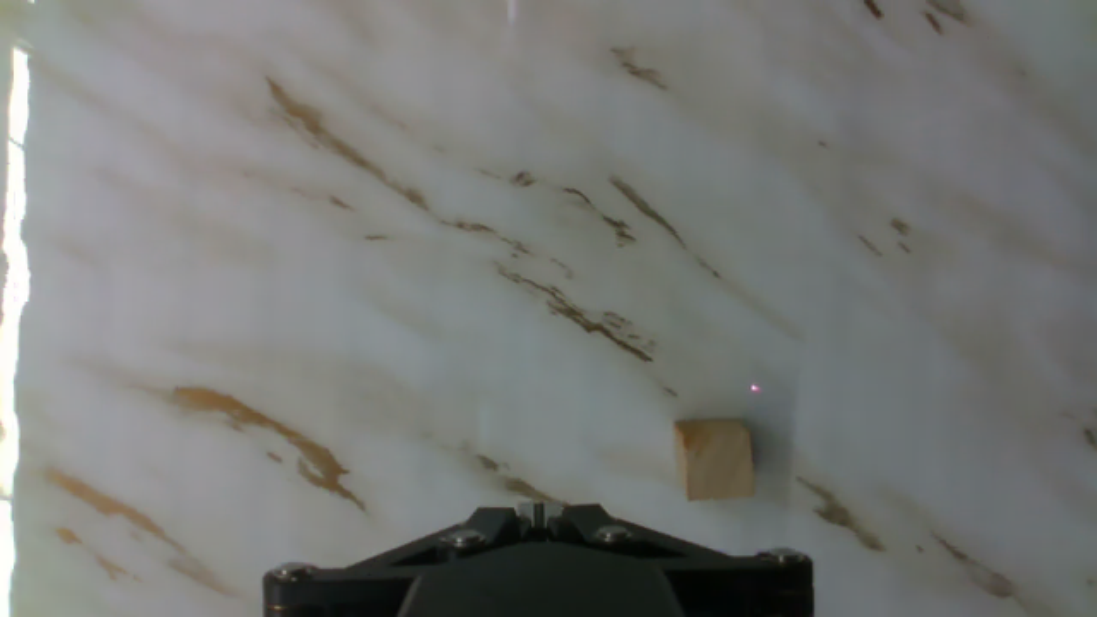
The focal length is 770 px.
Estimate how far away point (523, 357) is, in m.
0.377
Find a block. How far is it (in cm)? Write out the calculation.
Position in the image: (710, 439)
Opposite edges: (714, 420), (714, 497)
Apparent size = 497 - 420 = 77 px
Actual size ≈ 3.5 cm
Depth = focal length × actual size / apparent size = 770 × 3.5 / 77 = 35.0 cm
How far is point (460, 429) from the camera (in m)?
0.378
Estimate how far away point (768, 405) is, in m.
0.380
